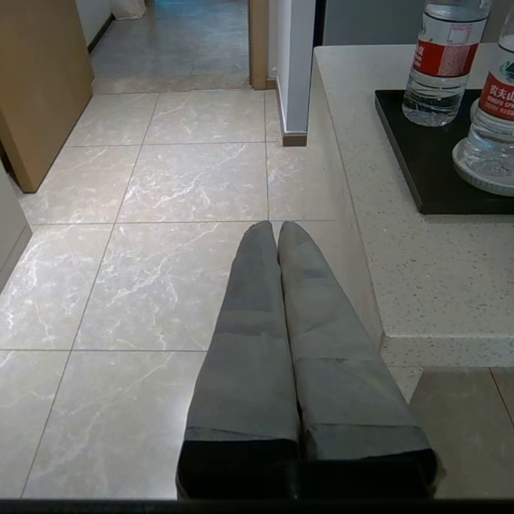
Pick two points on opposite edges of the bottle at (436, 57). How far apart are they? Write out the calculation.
Physical size ≈ 6.1 cm
Opposite edges: (415, 52), (470, 66)
Size in pixels = √((470 - 415)² + (66 - 52)²) = 57 px
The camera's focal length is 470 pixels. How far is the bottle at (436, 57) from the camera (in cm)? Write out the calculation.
Distance from the camera = focal length × physical size / size in pixels = 470 × 6.1 / 57 = 50.3 cm
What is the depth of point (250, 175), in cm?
212.8
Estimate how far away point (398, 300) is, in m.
0.371
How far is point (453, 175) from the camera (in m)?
0.489
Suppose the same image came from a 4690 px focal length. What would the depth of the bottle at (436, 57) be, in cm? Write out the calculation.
Distance from the camera = focal length × physical size / size in pixels = 4690 × 6.1 / 57 = 501.9 cm
